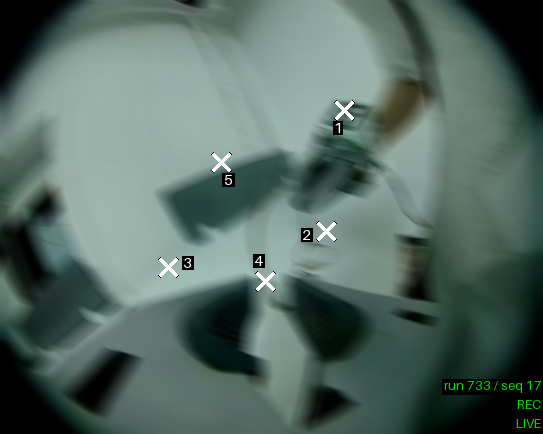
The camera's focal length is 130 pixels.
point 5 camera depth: 27in
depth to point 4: 8in
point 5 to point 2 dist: 26in
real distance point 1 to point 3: 28in
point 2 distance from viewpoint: 10in
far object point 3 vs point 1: Point 3
